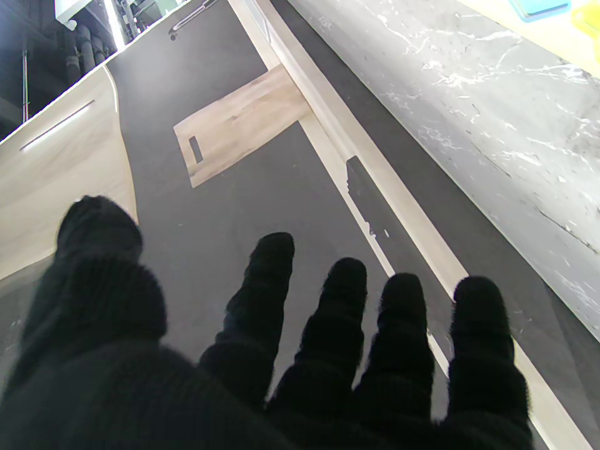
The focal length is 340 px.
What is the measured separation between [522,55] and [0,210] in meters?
1.146

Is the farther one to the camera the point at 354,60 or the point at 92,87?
the point at 92,87

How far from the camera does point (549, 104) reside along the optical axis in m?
0.242

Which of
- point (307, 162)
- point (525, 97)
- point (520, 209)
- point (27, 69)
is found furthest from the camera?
point (27, 69)

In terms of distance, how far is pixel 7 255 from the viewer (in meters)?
0.785

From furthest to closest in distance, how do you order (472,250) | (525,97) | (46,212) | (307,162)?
(46,212), (307,162), (472,250), (525,97)

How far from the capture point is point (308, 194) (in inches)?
24.52

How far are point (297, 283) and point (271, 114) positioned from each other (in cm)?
36.6

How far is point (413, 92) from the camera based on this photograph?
0.419m

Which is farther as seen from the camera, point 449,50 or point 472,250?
point 472,250

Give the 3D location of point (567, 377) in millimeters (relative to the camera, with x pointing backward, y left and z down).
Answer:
(-415, -305, 175)

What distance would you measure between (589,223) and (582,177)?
4.5 centimetres

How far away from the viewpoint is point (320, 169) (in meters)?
0.634

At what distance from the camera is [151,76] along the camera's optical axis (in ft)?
2.902

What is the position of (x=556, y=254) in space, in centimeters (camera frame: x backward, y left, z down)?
(-34.4, -24.4, 2.9)

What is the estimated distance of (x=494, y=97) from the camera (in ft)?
0.951

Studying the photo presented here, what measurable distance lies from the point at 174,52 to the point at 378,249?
0.771m

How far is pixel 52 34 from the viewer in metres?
2.669

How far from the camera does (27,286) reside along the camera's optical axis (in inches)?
28.56

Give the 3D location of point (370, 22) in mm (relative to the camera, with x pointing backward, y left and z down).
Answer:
(-413, -83, -243)

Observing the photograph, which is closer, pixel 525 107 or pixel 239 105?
pixel 525 107

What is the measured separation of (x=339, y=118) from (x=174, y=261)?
42.3 cm

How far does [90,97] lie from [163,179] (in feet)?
1.457
